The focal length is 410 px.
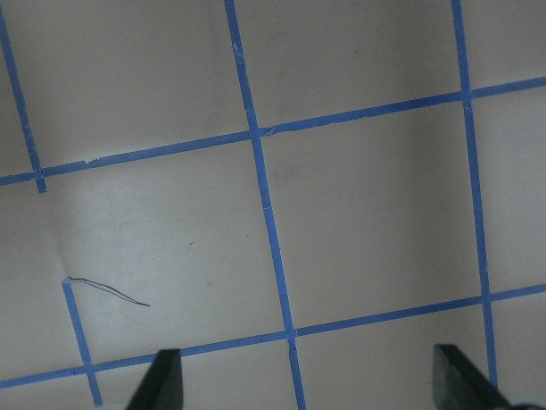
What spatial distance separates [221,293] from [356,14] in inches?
13.63

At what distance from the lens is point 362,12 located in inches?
17.53

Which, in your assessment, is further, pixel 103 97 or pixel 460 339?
pixel 460 339

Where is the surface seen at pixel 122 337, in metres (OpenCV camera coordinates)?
(-0.180, 0.159, 0.498)

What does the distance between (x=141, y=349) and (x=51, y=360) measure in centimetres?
11.0

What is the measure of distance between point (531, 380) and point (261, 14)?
547 mm

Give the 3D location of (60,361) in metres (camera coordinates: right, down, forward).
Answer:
(-0.258, 0.189, 0.501)

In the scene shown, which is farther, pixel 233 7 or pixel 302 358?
pixel 302 358

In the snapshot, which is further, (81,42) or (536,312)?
(536,312)

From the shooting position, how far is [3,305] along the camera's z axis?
0.489 meters

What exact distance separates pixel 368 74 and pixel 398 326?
11.71 inches

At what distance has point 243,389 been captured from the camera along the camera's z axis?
1.678 ft

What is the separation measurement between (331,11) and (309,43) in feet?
0.133

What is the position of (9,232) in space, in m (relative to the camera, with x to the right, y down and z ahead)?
(-0.302, 0.032, 0.475)

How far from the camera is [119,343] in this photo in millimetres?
499

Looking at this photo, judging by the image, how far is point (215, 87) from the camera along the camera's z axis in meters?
0.454

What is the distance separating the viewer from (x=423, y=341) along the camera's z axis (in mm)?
506

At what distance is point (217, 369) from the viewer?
1.662ft

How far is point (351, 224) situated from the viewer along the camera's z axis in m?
0.481

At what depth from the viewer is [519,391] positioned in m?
0.519

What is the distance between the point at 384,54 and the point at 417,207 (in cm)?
17.6
